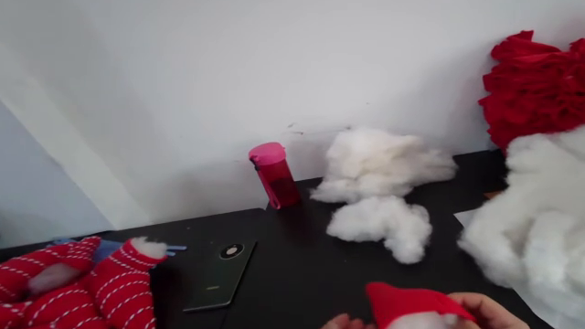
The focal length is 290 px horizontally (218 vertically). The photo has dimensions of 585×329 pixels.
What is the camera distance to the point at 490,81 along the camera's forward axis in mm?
571

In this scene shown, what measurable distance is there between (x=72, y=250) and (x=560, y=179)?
0.833 meters

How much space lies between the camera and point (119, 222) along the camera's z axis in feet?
2.810

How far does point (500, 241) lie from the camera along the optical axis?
1.166ft

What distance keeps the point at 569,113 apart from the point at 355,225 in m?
0.434

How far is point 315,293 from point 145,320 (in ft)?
1.018

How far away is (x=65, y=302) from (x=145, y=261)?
0.102m

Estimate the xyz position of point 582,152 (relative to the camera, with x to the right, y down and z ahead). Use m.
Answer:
(0.411, -0.019, 0.330)

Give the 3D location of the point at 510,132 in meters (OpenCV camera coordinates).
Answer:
(0.465, -0.089, 0.527)

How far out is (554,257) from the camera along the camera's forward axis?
0.316 m

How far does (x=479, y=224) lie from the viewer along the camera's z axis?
15.50 inches

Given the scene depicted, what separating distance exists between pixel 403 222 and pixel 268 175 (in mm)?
336

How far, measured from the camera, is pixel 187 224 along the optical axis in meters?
0.752

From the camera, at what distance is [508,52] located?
1.624ft

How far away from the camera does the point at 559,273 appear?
1.019 feet

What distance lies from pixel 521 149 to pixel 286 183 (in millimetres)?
499

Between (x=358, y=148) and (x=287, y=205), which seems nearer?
(x=358, y=148)

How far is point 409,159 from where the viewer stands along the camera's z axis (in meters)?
0.591

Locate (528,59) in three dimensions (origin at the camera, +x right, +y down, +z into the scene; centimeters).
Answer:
(44.7, -26.8, 44.6)
